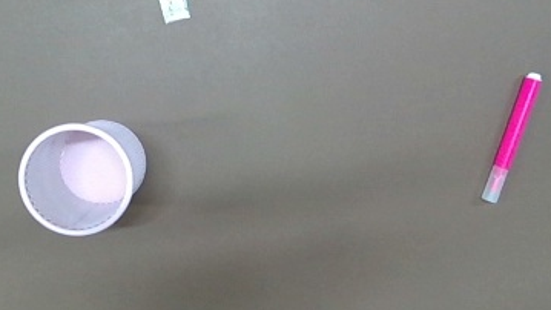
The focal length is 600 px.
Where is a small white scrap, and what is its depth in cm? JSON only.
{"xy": [174, 6], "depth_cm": 55.3}
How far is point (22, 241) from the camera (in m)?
0.567
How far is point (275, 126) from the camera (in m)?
0.569
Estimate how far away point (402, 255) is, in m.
0.588
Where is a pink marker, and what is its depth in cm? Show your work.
Pixel: (528, 91)
Endpoints: (490, 201), (535, 74)
Apparent size = √((535 − 490)² + (201 − 74)²) = 135 px
Real size ≈ 13.1 cm
Depth = focal length × real size ÷ apparent size = 600 × 13.1 ÷ 135 = 58.2 cm
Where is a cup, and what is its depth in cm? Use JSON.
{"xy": [82, 169], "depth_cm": 54.8}
